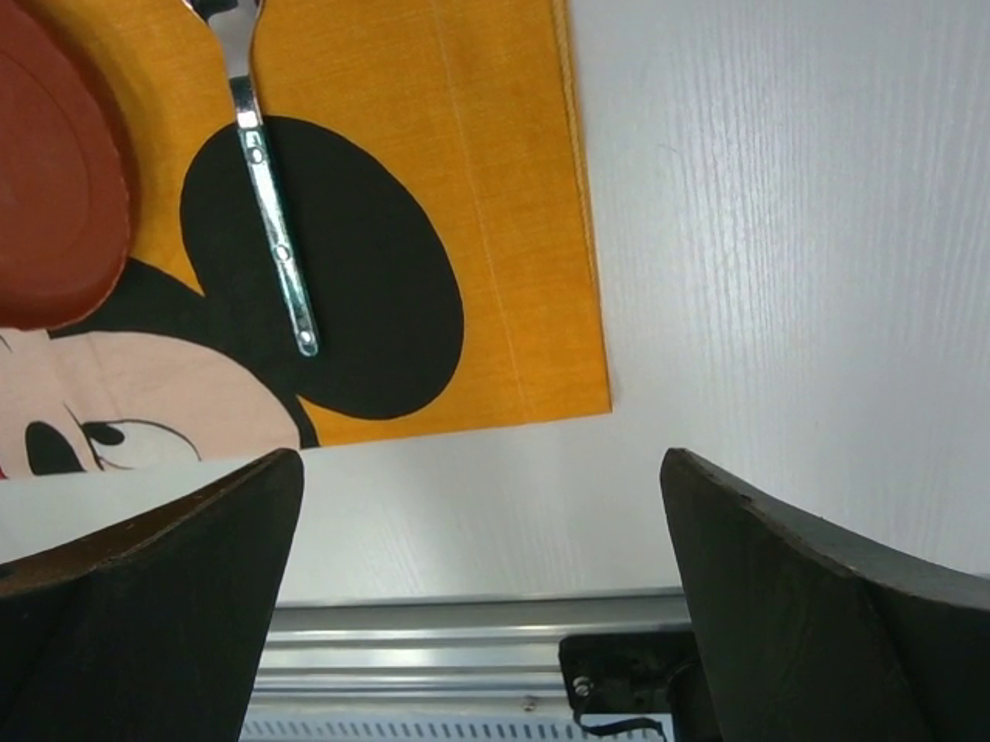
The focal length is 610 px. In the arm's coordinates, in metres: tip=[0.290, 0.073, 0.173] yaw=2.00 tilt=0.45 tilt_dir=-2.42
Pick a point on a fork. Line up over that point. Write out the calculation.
Fork: pixel (225, 27)
Spot straight below the gripper: (530, 278)
Error right in the picture ~ -0.133 m
Error up in the picture ~ 0.107 m
Picture right, in the arm's axes = (cos(yaw), sin(yaw)) = (cos(2.00), sin(2.00)) = (-0.416, 0.909)
Picture up, in the arm's axes = (-sin(yaw), cos(yaw)) = (-0.909, -0.416)
Move = error right * picture right + error up * picture up = -0.133 * (-0.416, 0.909) + 0.107 * (-0.909, -0.416) = (-0.042, -0.165) m
New position = tip + move = (0.290, 0.073) + (-0.042, -0.165) = (0.248, -0.092) m
Length of the move = sqrt((-0.042)**2 + (-0.165)**2) = 0.170 m
Lined up to begin with (within 0.02 m)? 0.170 >= 0.02, so no
